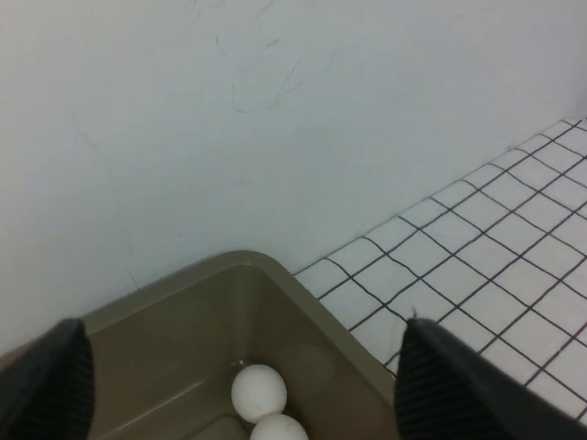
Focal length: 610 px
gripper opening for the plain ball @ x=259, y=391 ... 4 centimetres
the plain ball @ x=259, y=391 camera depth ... 43 centimetres
